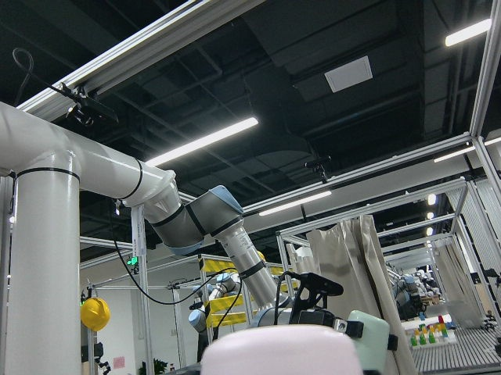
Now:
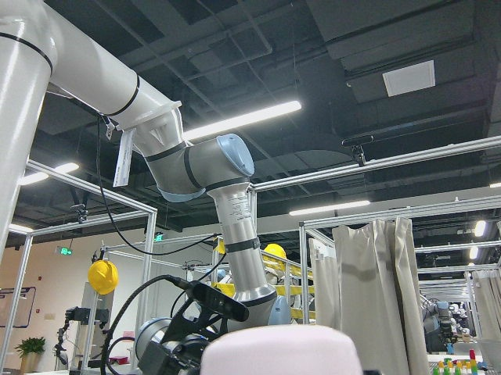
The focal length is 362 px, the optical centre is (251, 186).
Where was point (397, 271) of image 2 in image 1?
[367, 263]
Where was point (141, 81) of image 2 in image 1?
[141, 164]
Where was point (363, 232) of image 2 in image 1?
[333, 232]
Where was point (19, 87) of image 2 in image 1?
[65, 208]
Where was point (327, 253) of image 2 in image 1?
[304, 253]
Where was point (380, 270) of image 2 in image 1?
[353, 265]
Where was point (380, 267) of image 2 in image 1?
[352, 262]
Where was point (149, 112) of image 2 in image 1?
[153, 189]
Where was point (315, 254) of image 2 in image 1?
[294, 257]
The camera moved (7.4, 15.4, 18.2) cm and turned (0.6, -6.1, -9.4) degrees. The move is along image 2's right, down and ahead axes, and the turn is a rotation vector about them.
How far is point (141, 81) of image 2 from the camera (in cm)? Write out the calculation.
Same point in image 1: (141, 164)
Lens distortion: small
Corrected for the turn = (141, 164) rotated by (-0.6, 6.1, 9.4) degrees = (186, 154)
Shift in y = 154 - 81 = 73 px
Pixels from centre = 154 - 186 = -32 px
Depth = (focal length * move down - pixels from centre * move ahead) / shift = (362 * 15.4 - (-32) * 18.2) / 73 = (5574.8 - (-582.4)) / 73 = 6157.2 / 73 = 84.3 cm
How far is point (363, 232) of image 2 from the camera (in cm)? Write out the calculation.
Same point in image 1: (333, 232)
Lens distortion: small
Corrected for the turn = (333, 232) rotated by (-0.6, 6.1, 9.4) degrees = (365, 254)
Shift in y = 254 - 232 = 22 px
Pixels from centre = 254 - 186 = 68 px
Depth = (focal length * move down - pixels from centre * move ahead) / shift = (362 * 15.4 - 68 * 18.2) / 22 = (5574.8 - 1237.6) / 22 = 4337.2 / 22 = 197.1 cm
